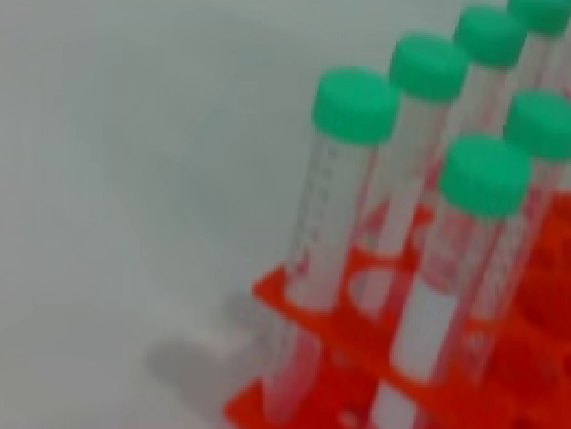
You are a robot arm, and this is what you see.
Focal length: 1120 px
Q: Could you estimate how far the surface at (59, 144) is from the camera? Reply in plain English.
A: 44.5 cm.
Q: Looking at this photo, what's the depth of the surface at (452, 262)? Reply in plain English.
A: Roughly 27.9 cm from the viewpoint.
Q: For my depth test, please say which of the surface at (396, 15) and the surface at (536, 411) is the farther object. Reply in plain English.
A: The surface at (396, 15), it's more distant.
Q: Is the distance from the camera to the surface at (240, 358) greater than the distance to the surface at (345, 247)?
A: Yes.
